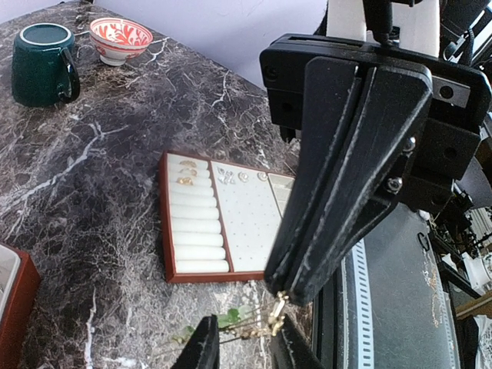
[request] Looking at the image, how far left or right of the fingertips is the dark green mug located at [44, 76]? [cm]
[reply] Maybe 23.8 centimetres to the left.
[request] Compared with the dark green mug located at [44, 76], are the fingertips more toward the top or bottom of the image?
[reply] The fingertips are nearer the bottom of the image than the dark green mug located at [44, 76].
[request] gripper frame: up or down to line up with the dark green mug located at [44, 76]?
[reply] It's up in the gripper's frame.
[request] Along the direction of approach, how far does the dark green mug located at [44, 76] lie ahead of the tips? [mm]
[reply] That'd be 207 millimetres.
